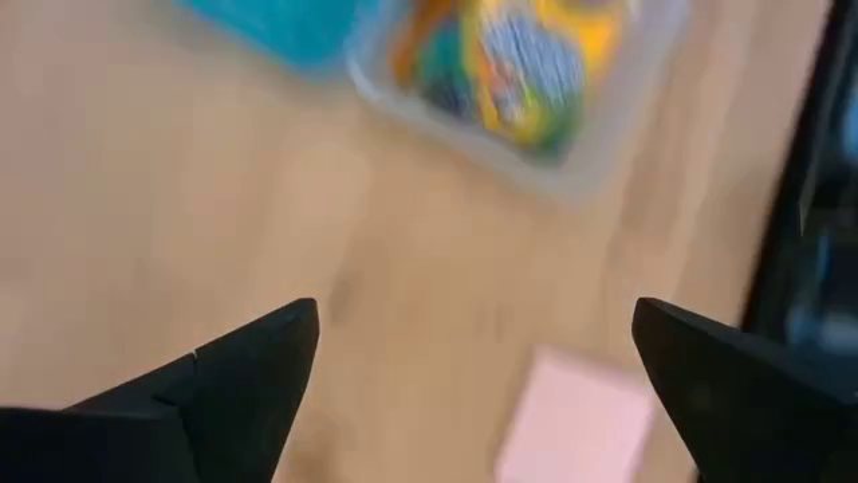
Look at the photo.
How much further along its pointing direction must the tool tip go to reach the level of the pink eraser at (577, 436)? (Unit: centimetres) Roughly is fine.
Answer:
roughly 8 centimetres
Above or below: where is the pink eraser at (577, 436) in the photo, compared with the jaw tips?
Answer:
below
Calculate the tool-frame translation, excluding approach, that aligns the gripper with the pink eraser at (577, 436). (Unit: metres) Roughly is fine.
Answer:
0.06 metres to the right, 0.11 metres down
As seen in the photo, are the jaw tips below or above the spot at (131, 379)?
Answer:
above
